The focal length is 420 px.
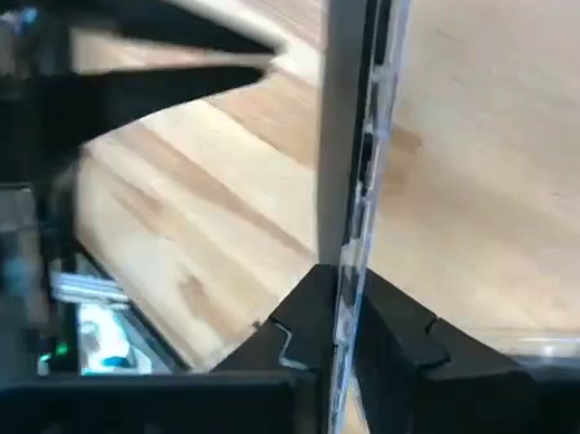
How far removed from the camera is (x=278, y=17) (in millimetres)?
220

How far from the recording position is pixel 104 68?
13.68 inches

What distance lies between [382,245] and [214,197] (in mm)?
132

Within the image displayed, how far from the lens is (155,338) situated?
1.359 feet

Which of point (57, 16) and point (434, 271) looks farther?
point (434, 271)

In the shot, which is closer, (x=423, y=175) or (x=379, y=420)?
(x=379, y=420)

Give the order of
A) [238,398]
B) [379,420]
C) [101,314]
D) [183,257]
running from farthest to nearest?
1. [101,314]
2. [183,257]
3. [379,420]
4. [238,398]

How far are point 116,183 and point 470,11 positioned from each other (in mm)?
328

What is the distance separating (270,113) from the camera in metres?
0.24

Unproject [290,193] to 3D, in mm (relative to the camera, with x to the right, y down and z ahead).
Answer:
(0, -14, 246)

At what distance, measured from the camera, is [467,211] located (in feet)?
0.58

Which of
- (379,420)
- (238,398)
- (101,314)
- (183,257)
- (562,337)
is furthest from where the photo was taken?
(101,314)

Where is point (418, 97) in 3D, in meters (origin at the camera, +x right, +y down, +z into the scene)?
(0.056, -0.051, 0.180)

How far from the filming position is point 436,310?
199mm

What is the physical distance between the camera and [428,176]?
18.5 cm

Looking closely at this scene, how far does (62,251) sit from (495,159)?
1.494ft

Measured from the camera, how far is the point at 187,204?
321 mm

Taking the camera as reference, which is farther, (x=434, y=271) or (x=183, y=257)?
(x=183, y=257)

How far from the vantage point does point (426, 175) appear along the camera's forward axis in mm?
186

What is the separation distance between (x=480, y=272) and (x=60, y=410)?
0.581 ft

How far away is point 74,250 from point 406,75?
431mm

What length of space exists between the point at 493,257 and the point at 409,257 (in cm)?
4.0

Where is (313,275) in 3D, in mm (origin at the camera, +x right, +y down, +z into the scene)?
(6, 14, 98)
